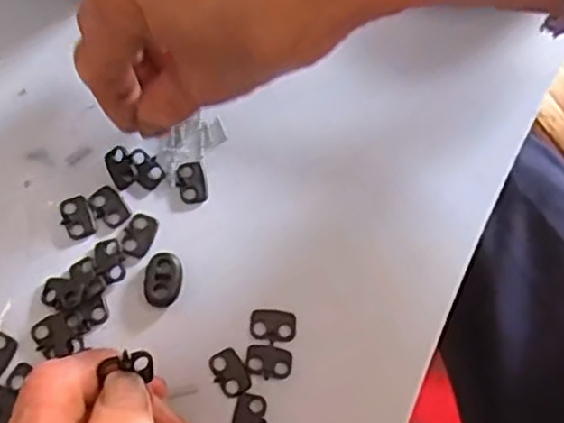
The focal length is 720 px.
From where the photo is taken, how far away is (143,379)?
9.25 inches

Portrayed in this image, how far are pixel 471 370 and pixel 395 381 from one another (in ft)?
0.782

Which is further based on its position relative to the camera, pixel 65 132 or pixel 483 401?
pixel 483 401

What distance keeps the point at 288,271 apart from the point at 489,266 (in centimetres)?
26.5

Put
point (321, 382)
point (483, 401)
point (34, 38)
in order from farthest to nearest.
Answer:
point (483, 401) → point (34, 38) → point (321, 382)

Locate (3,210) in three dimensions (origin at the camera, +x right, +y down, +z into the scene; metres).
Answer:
(-0.118, 0.000, 0.297)

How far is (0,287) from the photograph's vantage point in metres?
0.287

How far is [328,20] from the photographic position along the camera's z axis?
0.704 ft

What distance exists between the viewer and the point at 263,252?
0.299m

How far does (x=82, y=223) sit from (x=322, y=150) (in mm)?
106

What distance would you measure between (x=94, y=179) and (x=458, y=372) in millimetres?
318

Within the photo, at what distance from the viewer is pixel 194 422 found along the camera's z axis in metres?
0.274

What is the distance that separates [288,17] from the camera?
216 mm

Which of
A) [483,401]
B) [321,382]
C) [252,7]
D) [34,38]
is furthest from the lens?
[483,401]

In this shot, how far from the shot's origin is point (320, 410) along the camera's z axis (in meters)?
0.282

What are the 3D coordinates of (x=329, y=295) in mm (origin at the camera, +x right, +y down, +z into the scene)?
(20, 34, 295)

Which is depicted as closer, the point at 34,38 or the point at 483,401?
the point at 34,38

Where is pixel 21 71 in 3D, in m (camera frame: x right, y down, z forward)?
(-0.117, -0.063, 0.315)

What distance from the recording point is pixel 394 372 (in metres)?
0.287

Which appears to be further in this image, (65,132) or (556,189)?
(556,189)

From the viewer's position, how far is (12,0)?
0.323m
